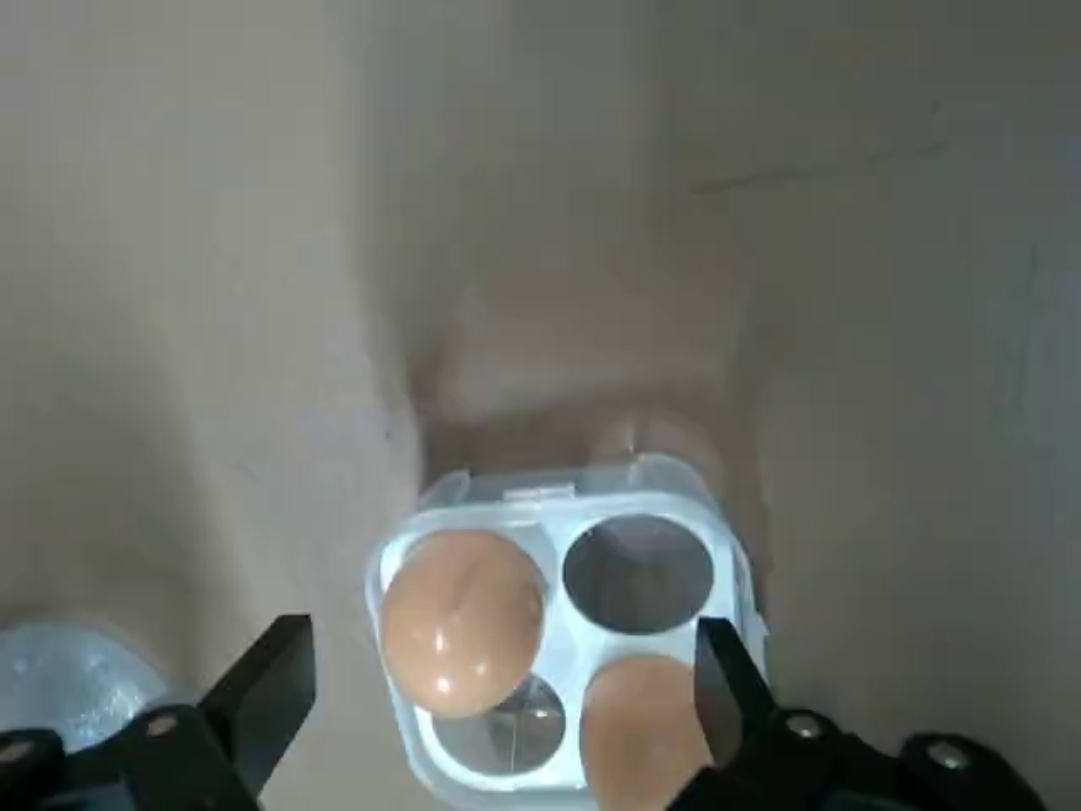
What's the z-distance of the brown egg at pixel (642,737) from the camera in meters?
0.177 m

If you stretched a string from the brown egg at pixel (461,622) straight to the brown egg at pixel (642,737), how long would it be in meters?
0.063 m

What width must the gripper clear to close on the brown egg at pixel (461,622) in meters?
0.040 m

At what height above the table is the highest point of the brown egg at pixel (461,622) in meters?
0.063 m

